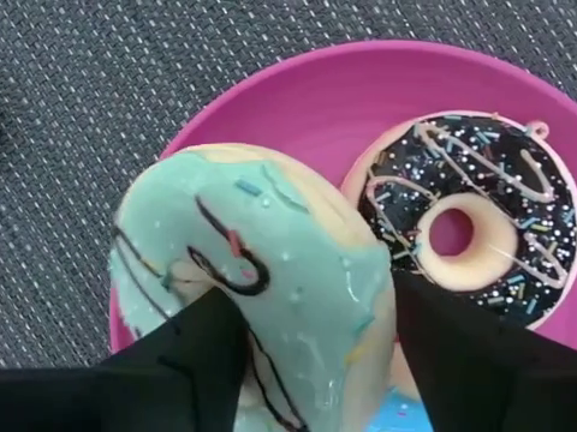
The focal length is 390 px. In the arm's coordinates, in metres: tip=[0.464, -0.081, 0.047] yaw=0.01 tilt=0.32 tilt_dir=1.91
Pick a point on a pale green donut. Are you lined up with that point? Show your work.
Pale green donut: at (259, 288)
Where the gripper would land: (323, 285)
Offset right in the image ≈ -0.014 m
Offset up in the image ≈ 0.005 m
Image right, in the arm's axes = (cos(yaw), sin(yaw)) = (cos(0.01), sin(0.01)) = (1.000, 0.010)
Image up, in the arm's axes = (-sin(yaw), cos(yaw)) = (-0.010, 1.000)
Move = offset right · image right + offset up · image up = -0.014 · (1.000, 0.010) + 0.005 · (-0.010, 1.000) = (-0.014, 0.005) m
Target = tip + move = (0.464, -0.081) + (-0.014, 0.005) = (0.450, -0.076) m
Distance to move = √((-0.014)² + 0.005²) = 0.015 m
Lined up (within 0.02 m)? 0.015 < 0.02, so yes
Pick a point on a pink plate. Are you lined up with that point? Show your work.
Pink plate: at (296, 108)
Where the gripper would land: (323, 285)
Offset right in the image ≈ -0.011 m
Offset up in the image ≈ 0.057 m
Image right, in the arm's axes = (cos(yaw), sin(yaw)) = (cos(0.01), sin(0.01)) = (1.000, 0.010)
Image up, in the arm's axes = (-sin(yaw), cos(yaw)) = (-0.010, 1.000)
Move = offset right · image right + offset up · image up = -0.011 · (1.000, 0.010) + 0.057 · (-0.010, 1.000) = (-0.012, 0.057) m
Target = tip + move = (0.464, -0.081) + (-0.012, 0.057) = (0.452, -0.024) m
Distance to move = √((-0.012)² + 0.057²) = 0.058 m
Lined up (within 0.02 m)? 0.058 ≥ 0.02, so no
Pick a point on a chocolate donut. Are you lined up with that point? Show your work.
Chocolate donut: at (476, 235)
Where the gripper would land: (323, 285)
Offset right in the image ≈ 0.049 m
Offset up in the image ≈ 0.012 m
Image right, in the arm's axes = (cos(yaw), sin(yaw)) = (cos(0.01), sin(0.01)) = (1.000, 0.010)
Image up, in the arm's axes = (-sin(yaw), cos(yaw)) = (-0.010, 1.000)
Move = offset right · image right + offset up · image up = 0.049 · (1.000, 0.010) + 0.012 · (-0.010, 1.000) = (0.049, 0.012) m
Target = tip + move = (0.464, -0.081) + (0.049, 0.012) = (0.513, -0.069) m
Distance to move = √(0.049² + 0.012²) = 0.050 m
Lined up (within 0.02 m)? 0.050 ≥ 0.02, so no
